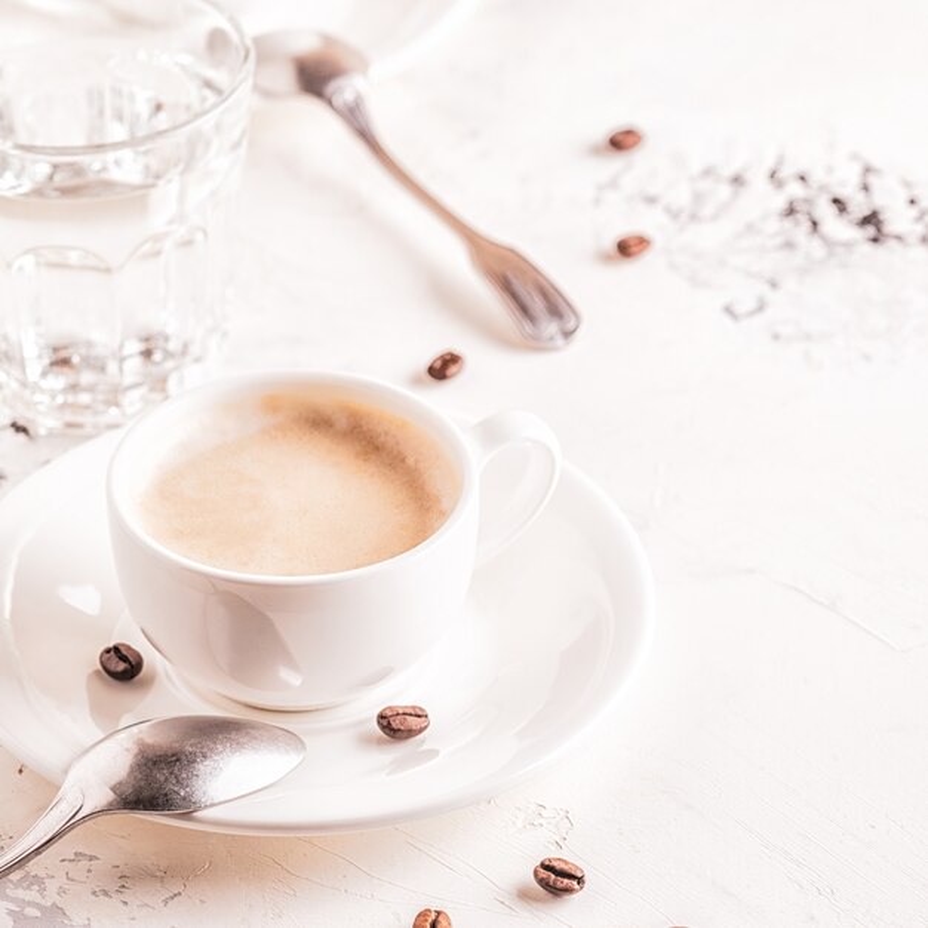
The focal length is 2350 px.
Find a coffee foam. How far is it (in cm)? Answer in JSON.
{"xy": [301, 488], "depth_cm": 47.2}
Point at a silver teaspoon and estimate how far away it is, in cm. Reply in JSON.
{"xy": [347, 98], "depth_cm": 67.9}
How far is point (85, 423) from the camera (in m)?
0.56
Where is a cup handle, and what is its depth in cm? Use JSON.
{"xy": [527, 482], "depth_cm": 48.7}
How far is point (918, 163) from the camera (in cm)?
69.2
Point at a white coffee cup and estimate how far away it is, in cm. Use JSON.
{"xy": [316, 608], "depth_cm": 43.8}
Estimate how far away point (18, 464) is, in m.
0.55
